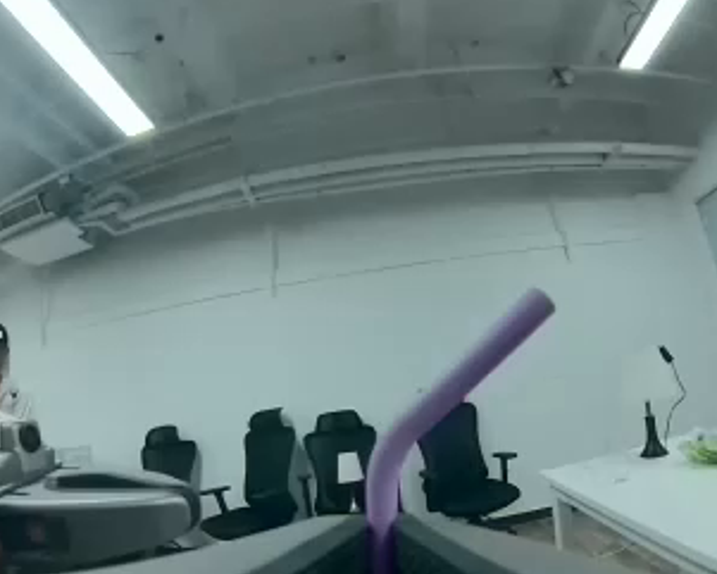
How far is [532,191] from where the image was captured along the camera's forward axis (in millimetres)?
3074

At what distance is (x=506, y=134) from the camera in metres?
3.091

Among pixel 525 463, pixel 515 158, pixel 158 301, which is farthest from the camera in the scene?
pixel 158 301

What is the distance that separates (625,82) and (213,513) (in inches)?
204.26

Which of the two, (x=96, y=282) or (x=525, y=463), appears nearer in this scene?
(x=525, y=463)

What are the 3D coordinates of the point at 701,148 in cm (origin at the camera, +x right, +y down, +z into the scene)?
(300.0, -138.0, 237.9)

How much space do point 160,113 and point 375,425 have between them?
3122 millimetres

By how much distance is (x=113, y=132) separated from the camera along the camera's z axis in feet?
8.996

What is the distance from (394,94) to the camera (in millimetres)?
2817

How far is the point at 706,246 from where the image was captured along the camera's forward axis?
8.076ft

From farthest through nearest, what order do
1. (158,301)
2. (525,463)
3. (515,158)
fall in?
(158,301) > (515,158) > (525,463)

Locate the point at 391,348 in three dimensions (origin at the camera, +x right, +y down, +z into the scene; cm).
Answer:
(25.4, 47.2, 271.7)

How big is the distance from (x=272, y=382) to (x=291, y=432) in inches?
18.58

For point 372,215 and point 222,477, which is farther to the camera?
point 372,215

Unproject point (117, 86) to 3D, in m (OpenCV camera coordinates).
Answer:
(-1.320, -1.128, 1.731)

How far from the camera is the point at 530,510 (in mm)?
2183

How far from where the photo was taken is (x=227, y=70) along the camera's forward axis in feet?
8.676

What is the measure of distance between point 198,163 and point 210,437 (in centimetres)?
234.7

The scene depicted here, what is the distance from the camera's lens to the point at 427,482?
7.022ft

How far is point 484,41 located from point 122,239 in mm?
3818

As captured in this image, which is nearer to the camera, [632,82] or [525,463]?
[525,463]

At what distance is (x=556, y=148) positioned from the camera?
2.505 metres

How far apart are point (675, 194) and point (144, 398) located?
17.476ft
